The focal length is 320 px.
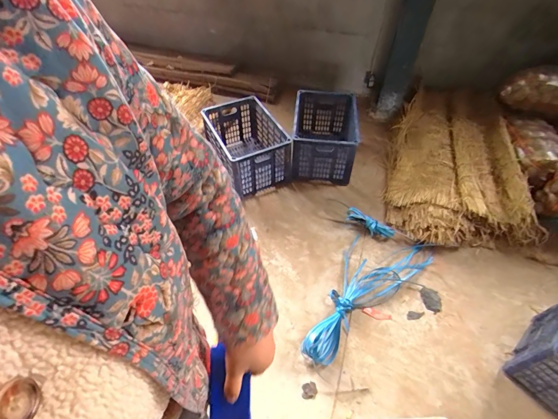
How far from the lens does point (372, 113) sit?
7.573 feet

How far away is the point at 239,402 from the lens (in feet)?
1.598

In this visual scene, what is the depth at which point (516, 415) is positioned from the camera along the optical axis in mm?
1146

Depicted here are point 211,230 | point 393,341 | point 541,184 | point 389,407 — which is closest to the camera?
point 211,230

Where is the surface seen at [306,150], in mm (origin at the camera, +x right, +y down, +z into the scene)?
(151, -328, 1785)

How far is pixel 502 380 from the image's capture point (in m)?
1.237

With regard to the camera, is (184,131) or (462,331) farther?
(462,331)

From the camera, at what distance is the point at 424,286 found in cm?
149.1

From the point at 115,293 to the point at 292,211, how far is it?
1.634 meters

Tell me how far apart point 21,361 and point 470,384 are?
4.972 ft

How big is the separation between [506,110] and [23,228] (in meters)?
2.459

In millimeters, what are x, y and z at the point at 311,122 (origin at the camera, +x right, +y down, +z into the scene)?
(215, -569, 2096)

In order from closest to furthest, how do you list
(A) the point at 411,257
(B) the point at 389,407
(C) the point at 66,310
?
(C) the point at 66,310
(B) the point at 389,407
(A) the point at 411,257

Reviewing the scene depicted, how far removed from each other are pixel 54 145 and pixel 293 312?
135.0 centimetres

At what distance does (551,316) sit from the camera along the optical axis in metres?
1.294

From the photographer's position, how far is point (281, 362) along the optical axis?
1267mm

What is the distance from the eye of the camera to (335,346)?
1297 millimetres

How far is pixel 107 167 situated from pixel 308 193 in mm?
1712

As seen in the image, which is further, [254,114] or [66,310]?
[254,114]

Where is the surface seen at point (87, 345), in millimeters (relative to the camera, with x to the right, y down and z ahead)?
(-98, 70, 165)

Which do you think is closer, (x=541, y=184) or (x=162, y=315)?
(x=162, y=315)

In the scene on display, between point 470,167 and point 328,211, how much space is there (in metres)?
0.872

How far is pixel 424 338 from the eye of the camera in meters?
1.344
